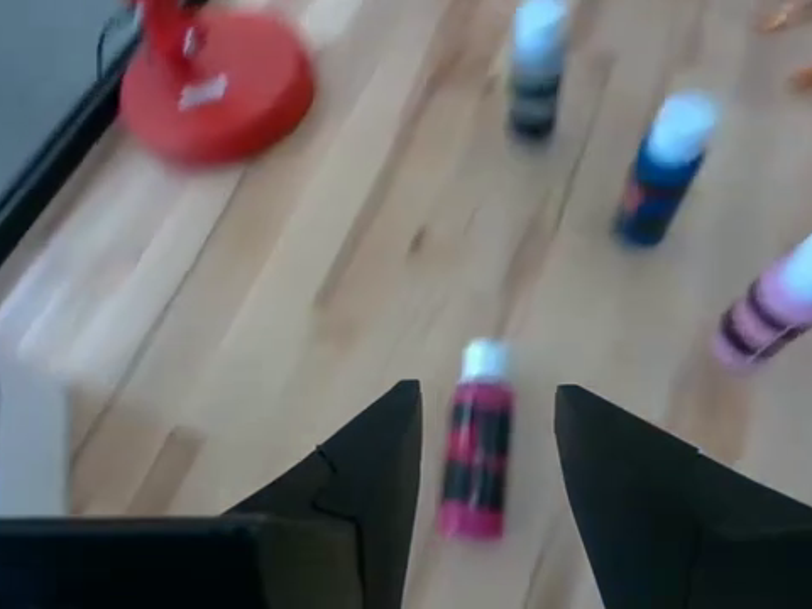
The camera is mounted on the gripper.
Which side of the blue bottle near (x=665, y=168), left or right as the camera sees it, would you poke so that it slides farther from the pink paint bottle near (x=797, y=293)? Right
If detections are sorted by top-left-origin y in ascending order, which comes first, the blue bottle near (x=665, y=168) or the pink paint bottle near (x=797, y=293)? The blue bottle
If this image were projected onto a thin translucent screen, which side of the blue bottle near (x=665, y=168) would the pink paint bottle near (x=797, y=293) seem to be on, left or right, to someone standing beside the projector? Right
